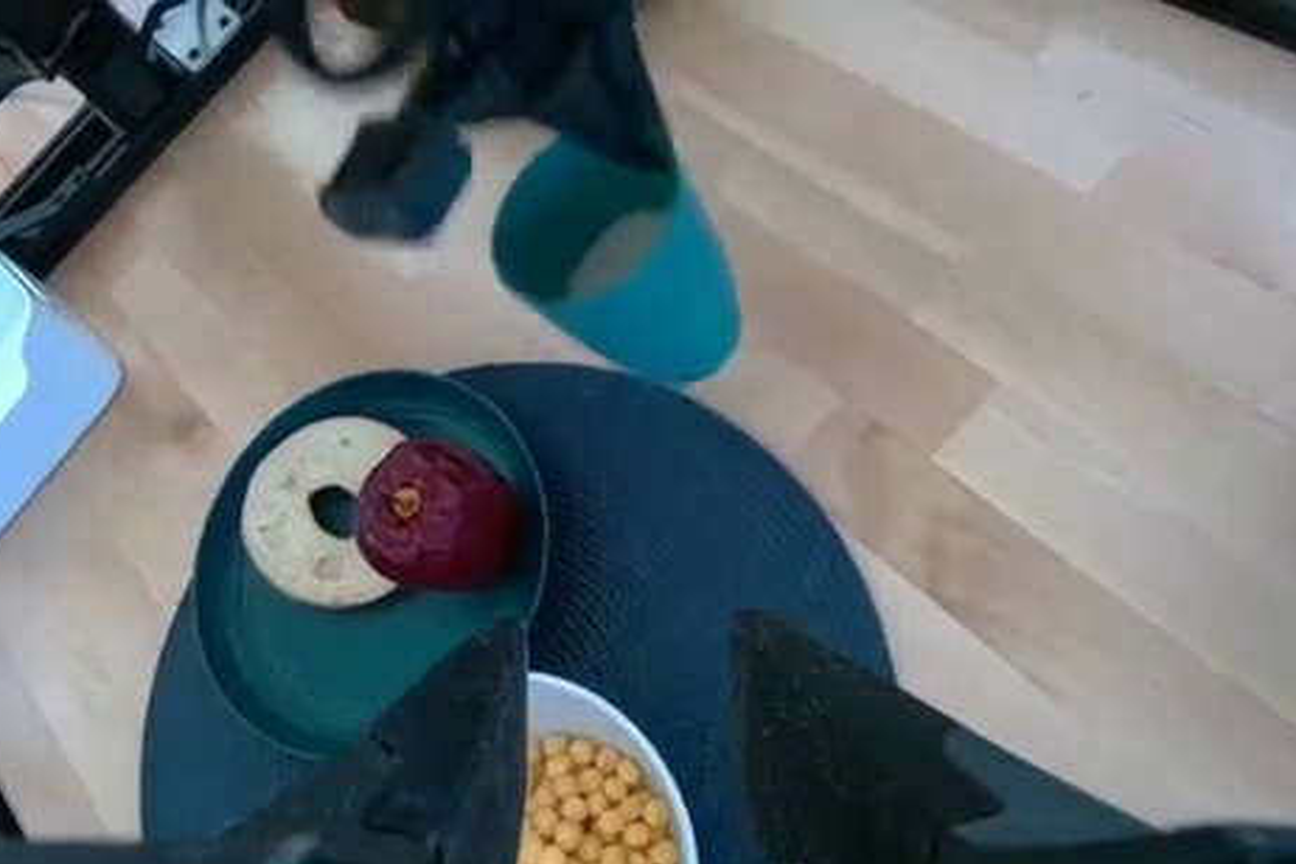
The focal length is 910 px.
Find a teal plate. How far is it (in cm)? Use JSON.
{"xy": [309, 663], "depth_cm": 47.1}
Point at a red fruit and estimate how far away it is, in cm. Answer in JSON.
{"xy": [436, 500], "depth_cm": 39.4}
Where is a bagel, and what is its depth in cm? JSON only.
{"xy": [309, 562], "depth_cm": 47.0}
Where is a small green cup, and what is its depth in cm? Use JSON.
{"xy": [640, 298], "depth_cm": 33.4}
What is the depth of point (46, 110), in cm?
70.8
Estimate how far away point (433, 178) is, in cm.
27.0
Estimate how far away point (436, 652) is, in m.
0.447
